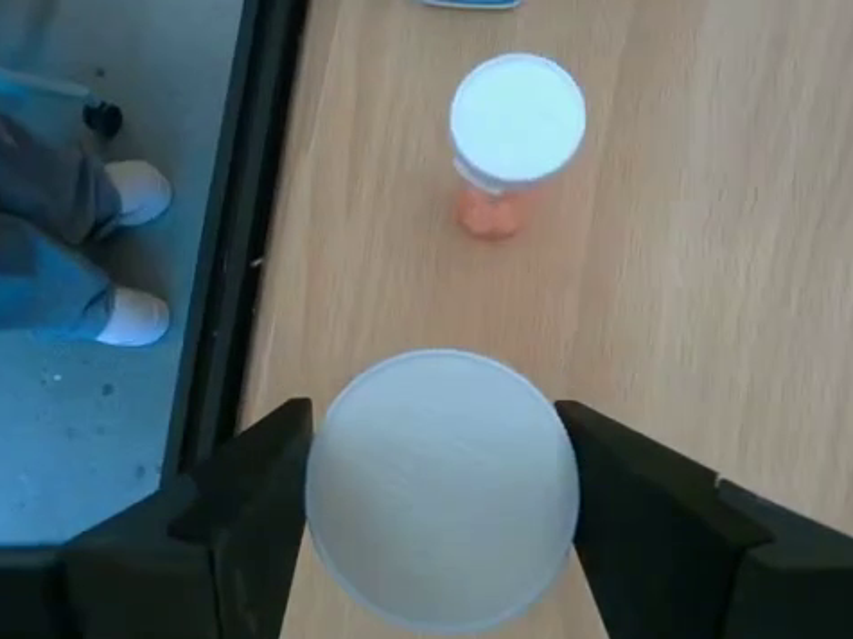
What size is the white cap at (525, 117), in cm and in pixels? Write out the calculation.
True span ≈ 2.6 cm
Edges: (451, 132), (584, 106)
Span in pixels = √((584 − 451)² + (132 − 106)²) = 136 px
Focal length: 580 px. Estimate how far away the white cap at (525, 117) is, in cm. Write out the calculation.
Distance = focal length × true span / span in pixels = 580 × 2.6 / 136 = 11.1 cm
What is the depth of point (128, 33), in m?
1.12
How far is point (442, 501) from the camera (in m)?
0.09
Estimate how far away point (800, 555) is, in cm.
5.2
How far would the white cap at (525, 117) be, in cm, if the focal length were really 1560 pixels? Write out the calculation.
Distance = focal length × true span / span in pixels = 1560 × 2.6 / 136 = 29.8 cm
